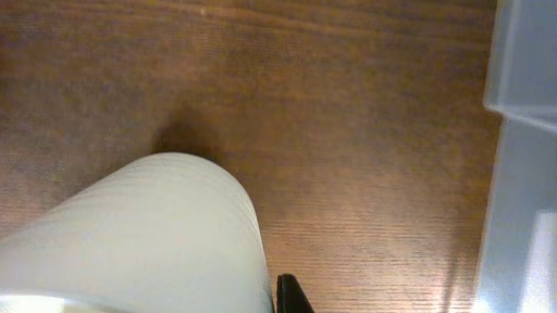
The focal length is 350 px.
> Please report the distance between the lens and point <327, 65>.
approximately 140 mm
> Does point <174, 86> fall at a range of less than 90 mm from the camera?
no
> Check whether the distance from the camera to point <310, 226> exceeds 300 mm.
no
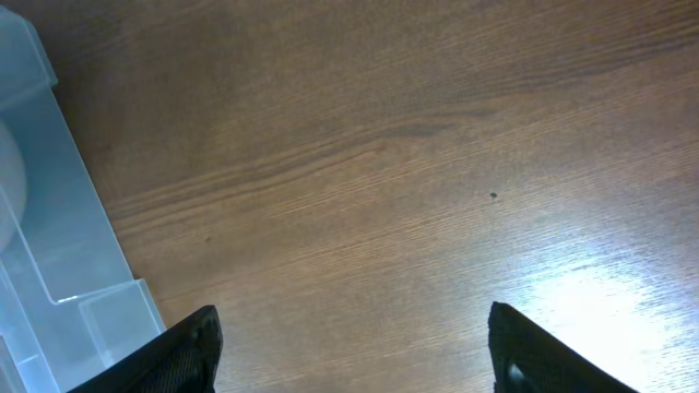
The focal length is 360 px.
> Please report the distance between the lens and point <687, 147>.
approximately 291 mm
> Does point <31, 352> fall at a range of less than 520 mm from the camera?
yes
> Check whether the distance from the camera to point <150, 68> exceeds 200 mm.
yes
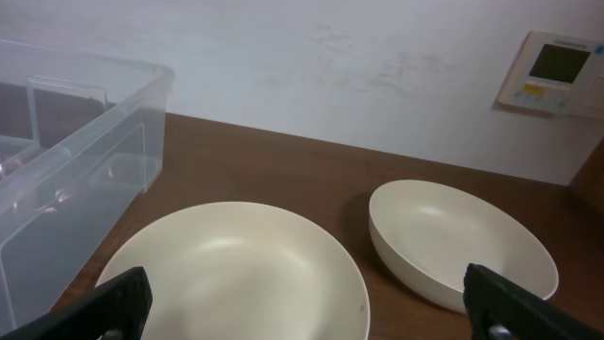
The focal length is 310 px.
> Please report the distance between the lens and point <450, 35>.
approximately 519 mm
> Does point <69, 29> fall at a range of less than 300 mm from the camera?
no
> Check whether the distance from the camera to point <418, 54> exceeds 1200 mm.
no
